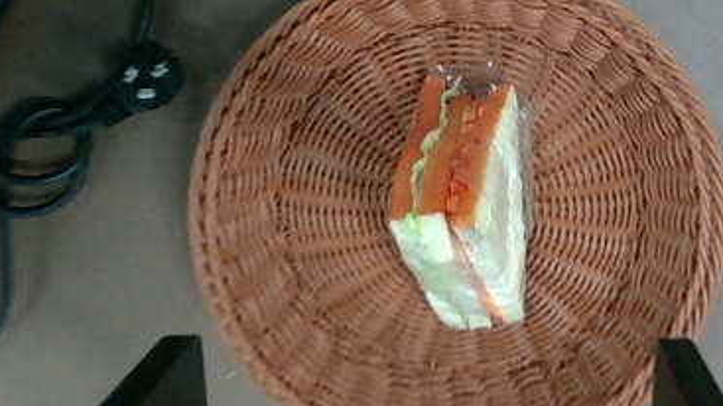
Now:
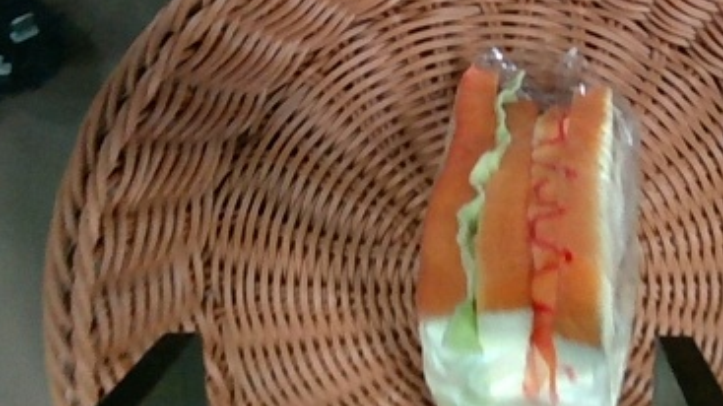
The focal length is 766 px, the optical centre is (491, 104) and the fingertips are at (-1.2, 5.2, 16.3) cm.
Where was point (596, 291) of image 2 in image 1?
[475, 203]
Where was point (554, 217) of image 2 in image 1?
[463, 166]
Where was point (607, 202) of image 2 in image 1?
[495, 157]
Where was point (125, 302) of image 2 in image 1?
[233, 227]
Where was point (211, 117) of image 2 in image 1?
[275, 115]
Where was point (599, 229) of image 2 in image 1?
[485, 172]
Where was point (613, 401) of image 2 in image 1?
[511, 267]
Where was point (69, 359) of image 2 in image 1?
[206, 260]
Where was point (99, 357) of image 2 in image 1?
[222, 259]
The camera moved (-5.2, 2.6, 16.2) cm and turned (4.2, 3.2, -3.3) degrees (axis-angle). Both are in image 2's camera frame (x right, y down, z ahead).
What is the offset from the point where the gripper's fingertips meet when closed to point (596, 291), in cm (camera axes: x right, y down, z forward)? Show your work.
In image 1: (475, 203)
Lens distortion: small
Without the rotation = (475, 203) rotated by (-4.2, -3.2, 3.3) degrees = (424, 259)
Disparity in x = 424 − 596 = -172 px
Pixels from centre = 424 − 491 = -67 px
Depth = (focal length × move right − pixels from centre × move ahead) ÷ disparity = (766 × (-5.2) − (-67) × 16.2) ÷ (-172) = (-3983.2 − (-1085.4)) ÷ (-172) = -2897.8 ÷ (-172) = 16.8 cm
Right of the camera = (x − centre x) × depth ÷ focal length = (596 − 491) × 16.8 ÷ 766 = 2.3 cm
Down from the camera = (y − centre y) × depth ÷ focal length = (291 − 104) × 16.8 ÷ 766 = 4.1 cm
From the fingertips = (right, down, depth) − fingertips = (2.3, 4.1, 16.8) − (-1.2, 5.2, 16.3) = (3.5, -1.1, 0.5) cm
Between the fingers? maybe
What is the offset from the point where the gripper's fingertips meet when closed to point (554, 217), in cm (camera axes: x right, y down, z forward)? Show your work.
In image 1: (463, 166)
Lens distortion: small
Without the rotation = (463, 166) rotated by (-4.2, -3.2, 3.3) degrees = (414, 220)
Disparity in x = 414 − 554 = -140 px
Pixels from centre = 414 − 491 = -77 px
Depth = (focal length × move right − pixels from centre × move ahead) ÷ disparity = (766 × (-5.2) − (-77) × 16.2) ÷ (-140) = (-3983.2 − (-1247.4)) ÷ (-140) = -2735.8 ÷ (-140) = 19.5 cm
Right of the camera = (x − centre x) × depth ÷ focal length = (554 − 491) × 19.5 ÷ 766 = 1.6 cm
Down from the camera = (y − centre y) × depth ÷ focal length = (217 − 104) × 19.5 ÷ 766 = 2.9 cm
From the fingertips = (right, down, depth) − fingertips = (1.6, 2.9, 19.5) − (-1.2, 5.2, 16.3) = (2.8, -2.3, 3.2) cm
Between the fingers? no
